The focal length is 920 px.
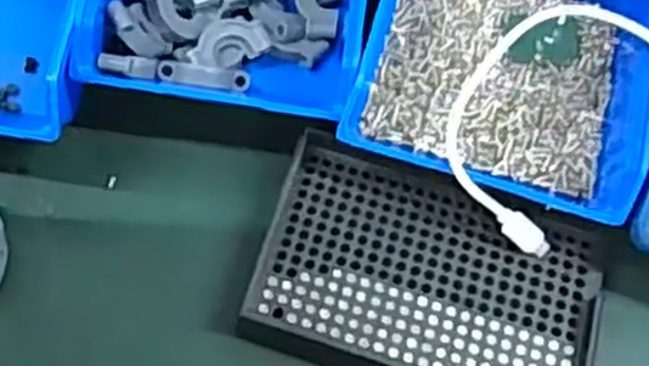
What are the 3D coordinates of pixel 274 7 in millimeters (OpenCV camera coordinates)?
(-24, -82, 426)

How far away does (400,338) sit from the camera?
1.214 feet

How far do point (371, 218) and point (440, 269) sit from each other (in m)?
0.035

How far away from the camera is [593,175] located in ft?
1.299

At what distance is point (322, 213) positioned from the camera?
389 millimetres

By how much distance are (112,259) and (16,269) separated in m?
0.040

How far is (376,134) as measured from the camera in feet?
1.277

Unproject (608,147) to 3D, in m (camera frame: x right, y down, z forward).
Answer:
(0.119, -0.015, 0.403)

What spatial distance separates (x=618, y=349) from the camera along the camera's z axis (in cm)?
38.5

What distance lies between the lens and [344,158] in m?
0.401

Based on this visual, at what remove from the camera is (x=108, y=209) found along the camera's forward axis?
1.283ft

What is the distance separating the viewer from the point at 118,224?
389 millimetres

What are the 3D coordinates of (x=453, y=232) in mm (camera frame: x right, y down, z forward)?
(53, 20, 392)

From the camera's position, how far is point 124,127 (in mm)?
414
